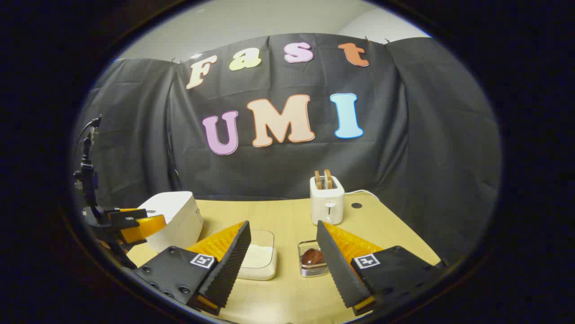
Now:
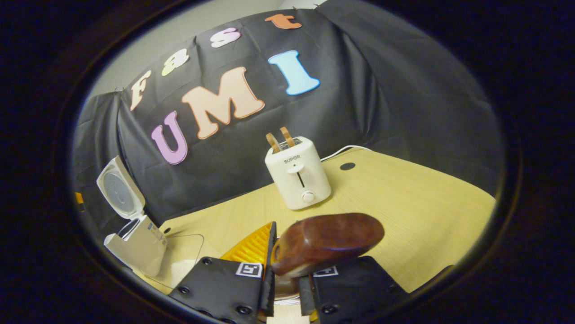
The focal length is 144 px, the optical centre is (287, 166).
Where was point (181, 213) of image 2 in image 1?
[207, 196]
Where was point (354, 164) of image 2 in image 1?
[361, 206]
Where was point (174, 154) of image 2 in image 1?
[222, 147]
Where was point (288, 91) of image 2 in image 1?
[337, 132]
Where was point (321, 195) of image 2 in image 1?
[336, 221]
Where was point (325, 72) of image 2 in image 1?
[371, 125]
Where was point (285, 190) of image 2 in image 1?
[316, 213]
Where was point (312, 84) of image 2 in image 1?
[356, 133]
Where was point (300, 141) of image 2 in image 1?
[336, 185]
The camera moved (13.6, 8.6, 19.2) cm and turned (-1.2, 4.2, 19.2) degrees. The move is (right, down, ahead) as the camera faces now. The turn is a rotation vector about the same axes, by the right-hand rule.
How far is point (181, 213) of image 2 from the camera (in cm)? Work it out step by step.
Match in image 1: (207, 196)
Lens distortion: too large to triangulate
Depth by eye ≈ 69.9 cm
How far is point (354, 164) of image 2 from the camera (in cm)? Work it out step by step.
Match in image 1: (361, 206)
Lens distortion: too large to triangulate
Depth by eye ≈ 44.8 cm
